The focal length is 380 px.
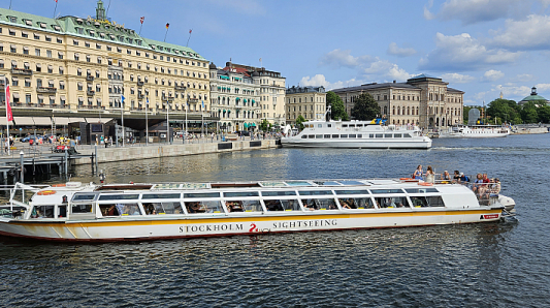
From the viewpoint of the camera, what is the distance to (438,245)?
2402cm

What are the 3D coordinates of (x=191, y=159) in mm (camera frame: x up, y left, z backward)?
(-1061, 15704, -70664)

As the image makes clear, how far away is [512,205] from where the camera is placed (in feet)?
94.2

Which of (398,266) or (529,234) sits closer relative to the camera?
(398,266)

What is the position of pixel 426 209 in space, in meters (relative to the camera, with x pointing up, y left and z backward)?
(-3.90, -10.70, -27.06)

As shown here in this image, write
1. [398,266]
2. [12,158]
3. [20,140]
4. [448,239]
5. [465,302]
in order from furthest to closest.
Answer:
[20,140]
[12,158]
[448,239]
[398,266]
[465,302]

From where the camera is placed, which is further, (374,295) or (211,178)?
(211,178)

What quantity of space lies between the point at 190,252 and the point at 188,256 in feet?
2.06

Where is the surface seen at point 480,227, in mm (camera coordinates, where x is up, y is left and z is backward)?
(-5272, -14666, -27492)

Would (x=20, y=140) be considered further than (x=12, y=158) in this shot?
Yes

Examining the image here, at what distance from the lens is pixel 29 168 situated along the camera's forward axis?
49394mm

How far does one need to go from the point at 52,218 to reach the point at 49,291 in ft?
21.5

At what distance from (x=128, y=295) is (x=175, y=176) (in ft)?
107

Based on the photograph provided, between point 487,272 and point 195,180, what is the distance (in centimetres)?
3317

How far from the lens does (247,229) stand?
2521 cm

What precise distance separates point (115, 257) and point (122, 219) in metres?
2.62

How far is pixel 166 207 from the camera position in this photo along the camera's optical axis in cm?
2452

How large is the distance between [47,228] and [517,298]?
25.4 m

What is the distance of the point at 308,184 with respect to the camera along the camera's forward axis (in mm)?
28797

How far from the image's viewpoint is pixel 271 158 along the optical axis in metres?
74.1

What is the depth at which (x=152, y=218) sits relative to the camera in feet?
77.6

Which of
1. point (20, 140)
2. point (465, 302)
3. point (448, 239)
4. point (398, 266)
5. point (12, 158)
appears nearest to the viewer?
point (465, 302)

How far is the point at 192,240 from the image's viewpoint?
80.1 ft
